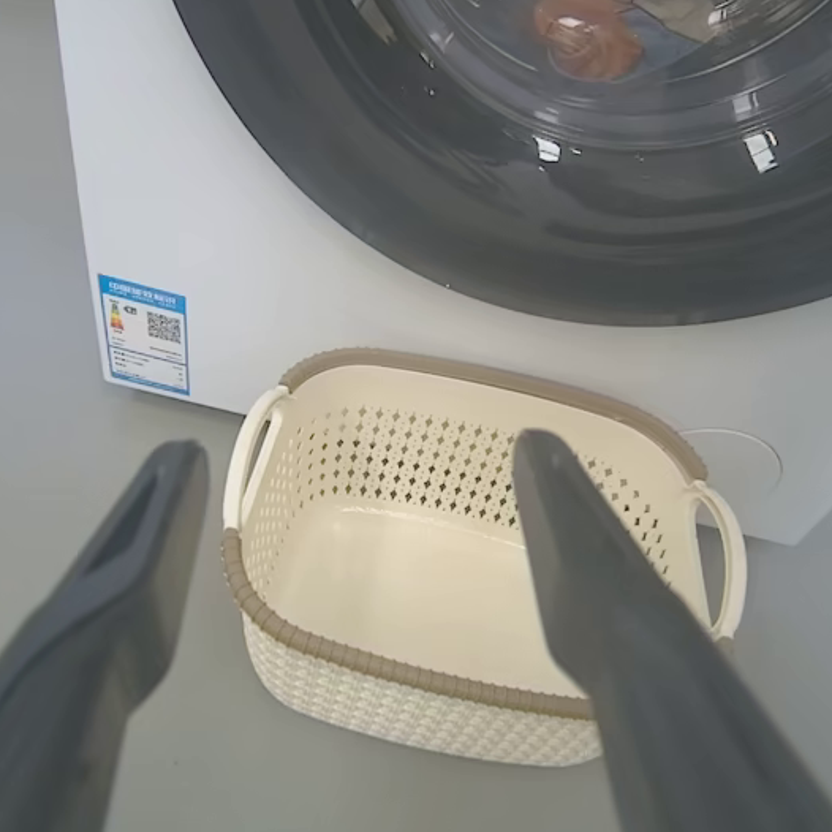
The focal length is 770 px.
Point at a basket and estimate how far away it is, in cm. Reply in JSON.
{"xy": [370, 541], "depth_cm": 55.5}
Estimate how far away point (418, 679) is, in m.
0.360
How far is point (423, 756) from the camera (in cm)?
45.1
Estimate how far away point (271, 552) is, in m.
0.503
